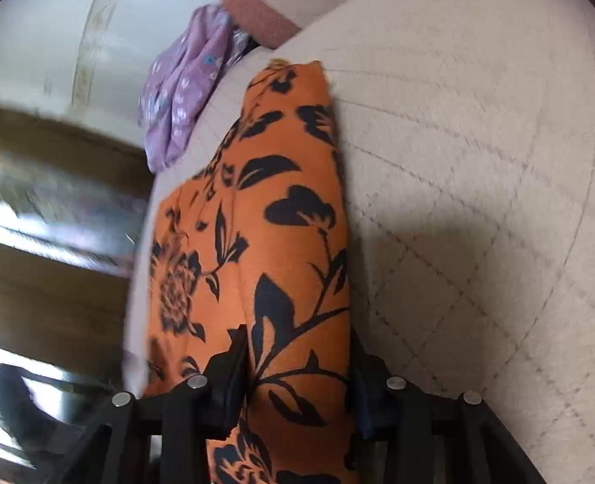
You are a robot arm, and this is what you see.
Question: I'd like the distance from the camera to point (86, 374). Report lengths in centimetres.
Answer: 69.9 centimetres.

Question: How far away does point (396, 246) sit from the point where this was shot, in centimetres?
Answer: 12.6 centimetres.

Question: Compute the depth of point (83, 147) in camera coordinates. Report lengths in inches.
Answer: 33.7 inches.

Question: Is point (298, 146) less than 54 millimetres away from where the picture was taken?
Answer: No.

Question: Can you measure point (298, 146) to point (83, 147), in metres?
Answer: 1.275 metres.

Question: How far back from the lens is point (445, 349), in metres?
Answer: 0.091 metres.

